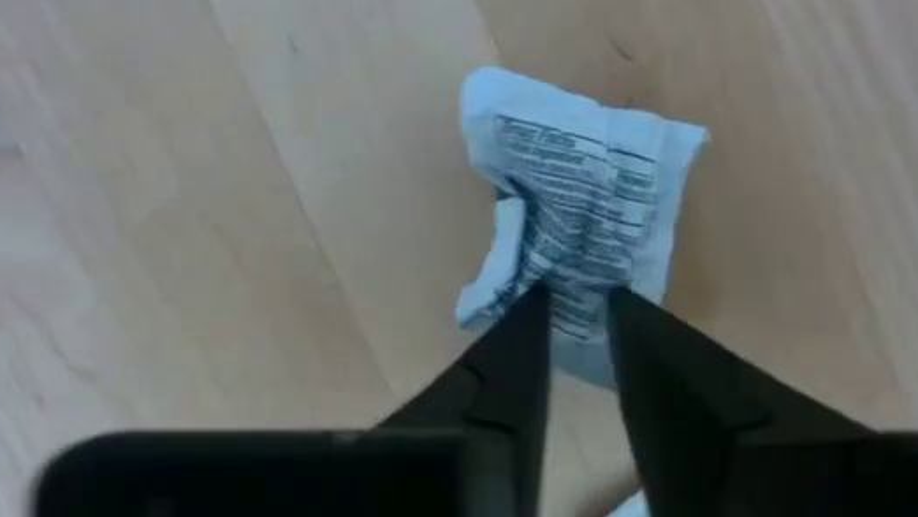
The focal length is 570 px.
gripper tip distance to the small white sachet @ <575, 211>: 2.3 centimeters
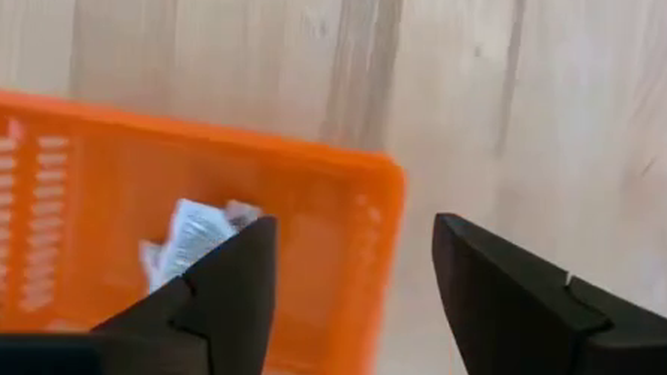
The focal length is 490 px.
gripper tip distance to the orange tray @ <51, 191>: 15.3 centimeters
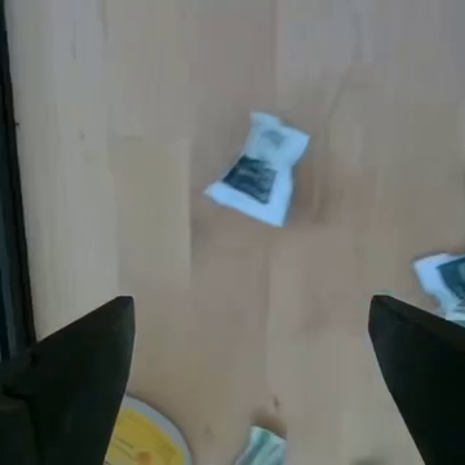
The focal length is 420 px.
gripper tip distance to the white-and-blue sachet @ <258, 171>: 12.6 centimeters
